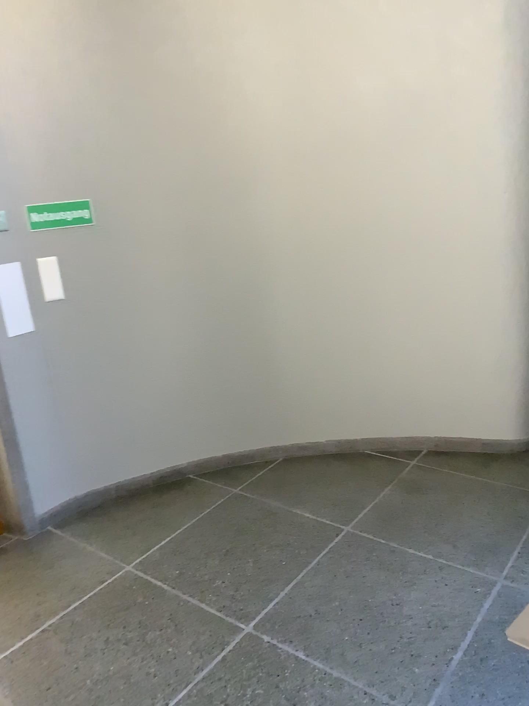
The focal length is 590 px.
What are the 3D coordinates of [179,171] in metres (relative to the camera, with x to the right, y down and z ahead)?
(-0.42, -0.87, 2.94)

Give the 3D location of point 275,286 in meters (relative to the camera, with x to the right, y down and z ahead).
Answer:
(0.07, -0.32, 3.19)

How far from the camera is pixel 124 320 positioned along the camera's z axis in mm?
3027

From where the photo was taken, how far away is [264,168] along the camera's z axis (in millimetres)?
3016

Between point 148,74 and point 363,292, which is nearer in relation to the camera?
point 148,74

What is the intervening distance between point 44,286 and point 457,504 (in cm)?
221

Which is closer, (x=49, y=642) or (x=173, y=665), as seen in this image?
(x=173, y=665)

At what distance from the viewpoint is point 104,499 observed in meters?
3.10

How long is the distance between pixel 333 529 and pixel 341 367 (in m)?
0.97

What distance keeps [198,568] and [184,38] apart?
2428 mm

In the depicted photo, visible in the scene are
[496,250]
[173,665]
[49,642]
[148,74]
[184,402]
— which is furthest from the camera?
[184,402]

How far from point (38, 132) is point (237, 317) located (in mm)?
1310

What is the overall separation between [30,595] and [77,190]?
5.93ft

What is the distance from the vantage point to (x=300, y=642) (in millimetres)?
2051

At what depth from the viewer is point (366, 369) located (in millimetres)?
3314

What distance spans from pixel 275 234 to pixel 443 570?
1.80m

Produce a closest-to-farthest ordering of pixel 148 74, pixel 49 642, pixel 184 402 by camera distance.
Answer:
pixel 49 642 → pixel 148 74 → pixel 184 402

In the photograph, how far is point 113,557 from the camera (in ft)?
8.55

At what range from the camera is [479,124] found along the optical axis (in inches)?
112

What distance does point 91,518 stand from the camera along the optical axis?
294 centimetres

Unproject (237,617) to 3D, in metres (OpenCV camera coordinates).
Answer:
(-0.10, 1.02, 2.19)

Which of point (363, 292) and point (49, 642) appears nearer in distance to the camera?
point (49, 642)

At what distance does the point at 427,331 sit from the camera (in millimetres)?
3201
